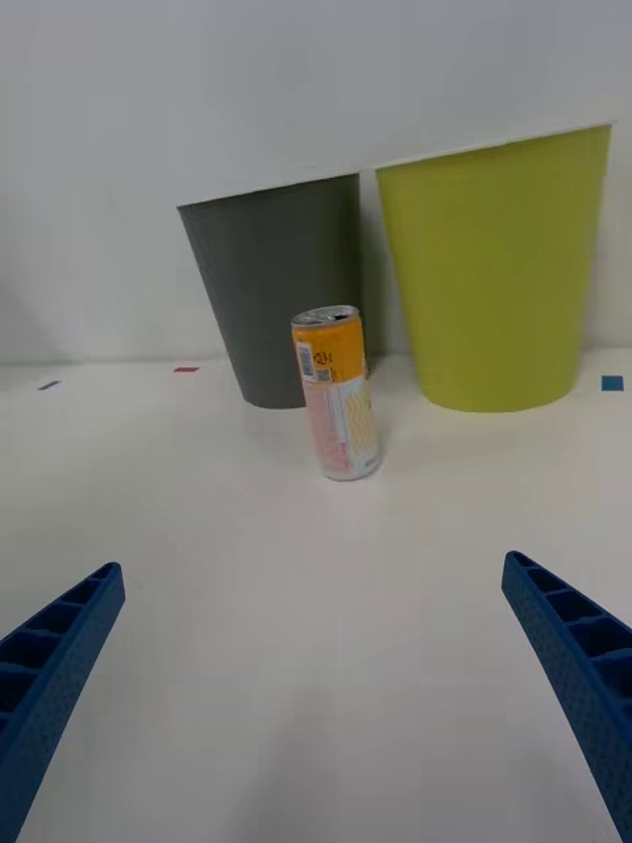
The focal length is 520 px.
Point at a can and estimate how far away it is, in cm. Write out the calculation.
Pixel: (336, 394)
Edge pixels: (323, 307), (349, 480)
Apparent size = √((349 − 323)² + (480 − 307)²) = 175 px
Physical size ≈ 14.1 cm
Distance = focal length × physical size ÷ apparent size = 520 × 14.1 ÷ 175 = 41.9 cm
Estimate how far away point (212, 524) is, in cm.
39.9
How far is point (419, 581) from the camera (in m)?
0.308
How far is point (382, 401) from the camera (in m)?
0.562
